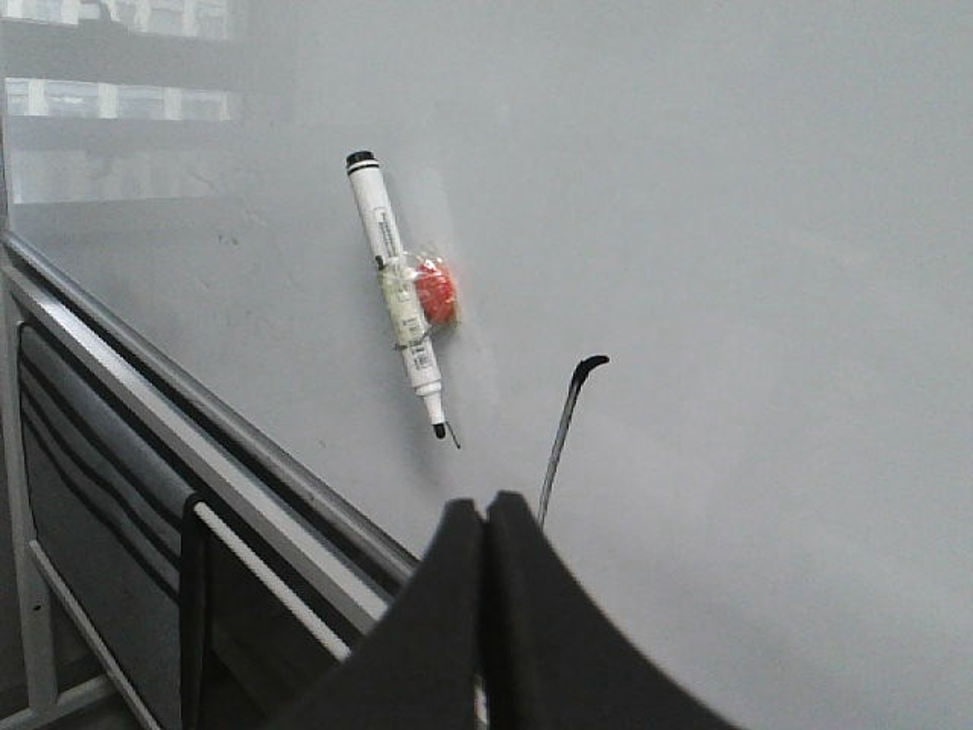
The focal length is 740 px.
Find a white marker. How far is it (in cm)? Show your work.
Pixel: (411, 326)
Edges: (359, 153), (442, 436)
Size in pixels = sqrt((442 - 359)**2 + (436 - 153)**2) = 295 px
Physical size ~ 13.6 cm
Distance = focal length * physical size / size in pixels = 740 * 13.6 / 295 = 34.1 cm
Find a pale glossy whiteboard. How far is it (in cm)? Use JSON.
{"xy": [707, 193], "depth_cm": 25.1}
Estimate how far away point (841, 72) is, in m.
0.218
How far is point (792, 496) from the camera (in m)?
0.249
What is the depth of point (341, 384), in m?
0.420
